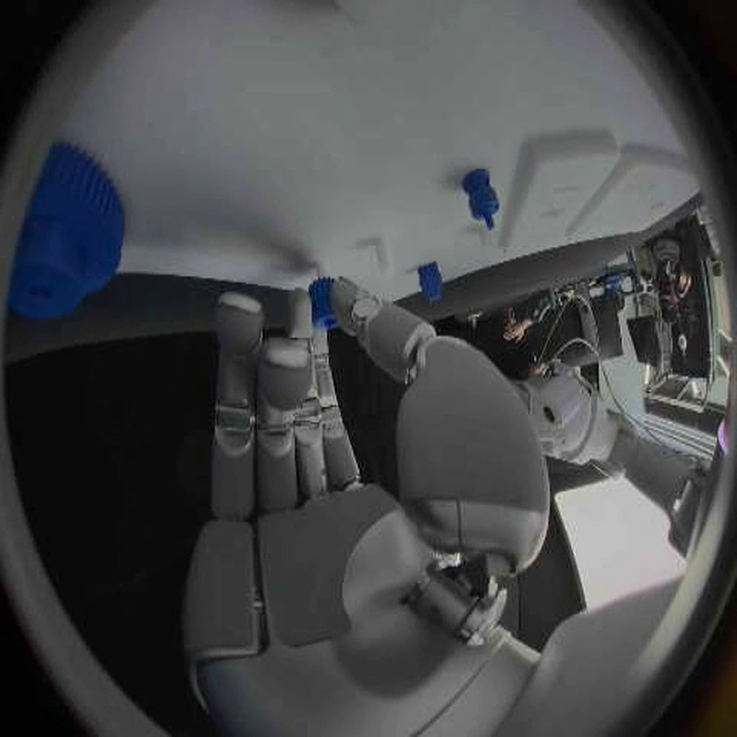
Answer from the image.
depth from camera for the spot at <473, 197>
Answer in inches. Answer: 2.9 in
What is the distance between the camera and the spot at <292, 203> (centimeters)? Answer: 7.4 cm
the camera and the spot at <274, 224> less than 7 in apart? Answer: yes
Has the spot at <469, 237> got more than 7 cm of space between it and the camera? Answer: yes
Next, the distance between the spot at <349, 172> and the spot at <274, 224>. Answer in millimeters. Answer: 40 mm
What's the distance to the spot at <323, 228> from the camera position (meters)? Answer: 0.096 m
